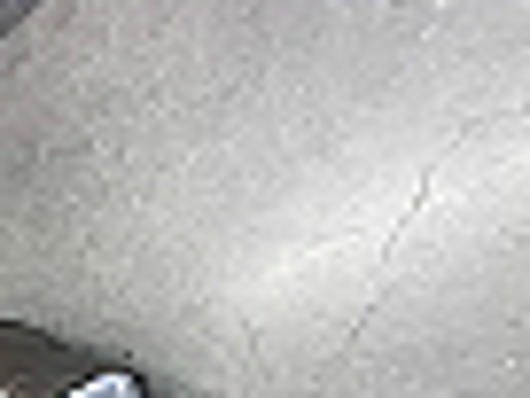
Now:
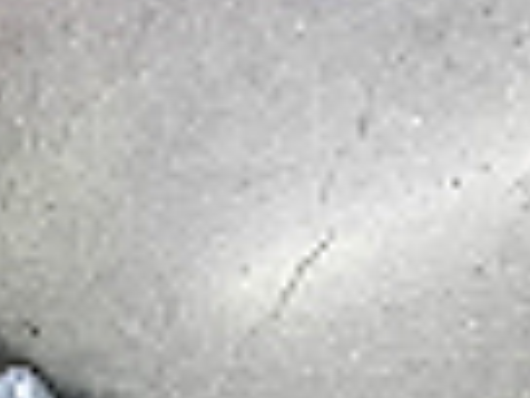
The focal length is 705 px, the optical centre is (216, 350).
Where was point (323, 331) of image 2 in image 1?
[386, 365]
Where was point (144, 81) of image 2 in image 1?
[225, 148]
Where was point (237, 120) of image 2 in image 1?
[310, 188]
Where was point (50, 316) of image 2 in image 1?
[141, 343]
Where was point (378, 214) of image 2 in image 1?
[431, 272]
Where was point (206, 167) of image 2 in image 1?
[282, 225]
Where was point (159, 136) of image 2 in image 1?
[240, 196]
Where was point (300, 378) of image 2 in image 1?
out of view
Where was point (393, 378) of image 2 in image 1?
out of view
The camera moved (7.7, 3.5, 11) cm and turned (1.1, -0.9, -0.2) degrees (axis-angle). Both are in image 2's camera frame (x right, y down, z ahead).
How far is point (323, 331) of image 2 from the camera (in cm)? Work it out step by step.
Match in image 1: (386, 365)
Lens distortion: small
Corrected for the turn = (386, 365) rotated by (-1.1, 0.9, 0.2) degrees = (398, 379)
Shift in x = 398 − 323 = 75 px
Pixels from centre = 398 − 216 = 182 px
Depth = (focal length × move right − pixels from centre × move ahead) / shift = (705 × 7.7 − 182 × 11) / 75 = (5428.5 − 2002) / 75 = 3426.5 / 75 = 45.7 cm
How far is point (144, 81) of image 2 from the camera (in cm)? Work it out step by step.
Match in image 1: (225, 148)
Lens distortion: small
Corrected for the turn = (225, 148) rotated by (-1.1, 0.9, 0.2) degrees = (237, 163)
Shift in x = 237 − 144 = 93 px
Pixels from centre = 237 − 216 = 21 px
Depth = (focal length × move right − pixels from centre × move ahead) / shift = (705 × 7.7 − 21 × 11) / 93 = (5428.5 − 231) / 93 = 5197.5 / 93 = 55.9 cm
